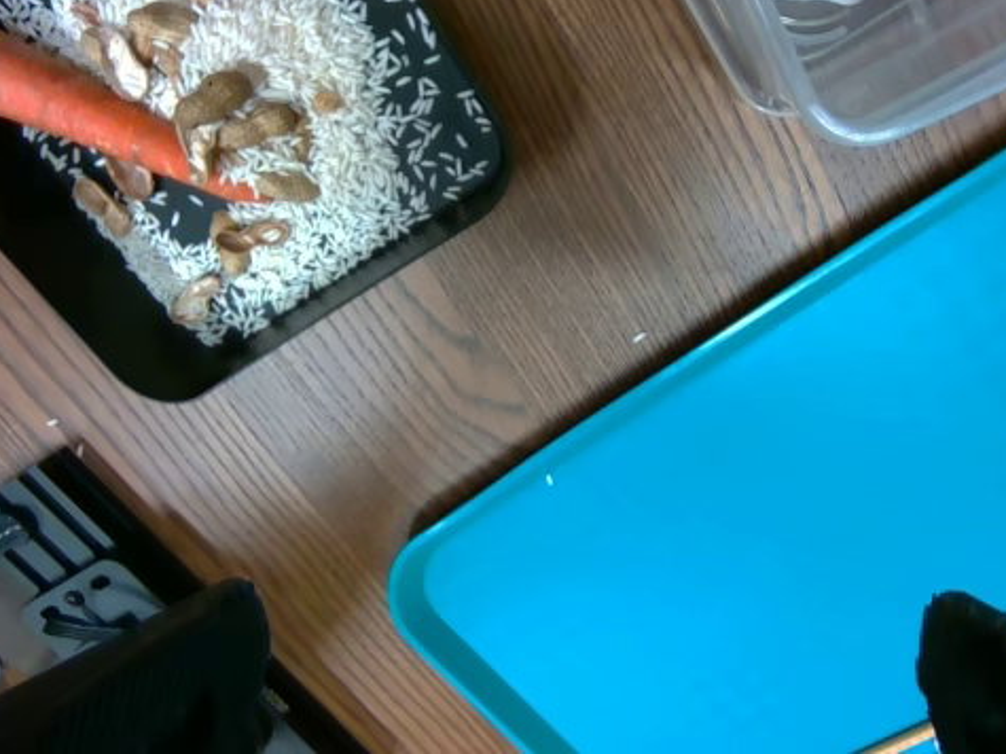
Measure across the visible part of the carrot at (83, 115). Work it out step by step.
True span ≈ 2.4 cm
Edge pixels: (74, 140), (98, 81)
Span in pixels = √((98 - 74)² + (140 - 81)²) = 64 px
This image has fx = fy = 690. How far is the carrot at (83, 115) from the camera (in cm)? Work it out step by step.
Distance from the camera = focal length · true span / span in pixels = 690 · 2.4 / 64 = 25.9 cm
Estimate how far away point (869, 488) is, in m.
0.329
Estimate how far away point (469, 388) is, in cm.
31.6
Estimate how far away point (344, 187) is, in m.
0.279
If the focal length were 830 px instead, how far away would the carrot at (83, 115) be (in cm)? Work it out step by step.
Distance from the camera = focal length · true span / span in pixels = 830 · 2.4 / 64 = 31.1 cm
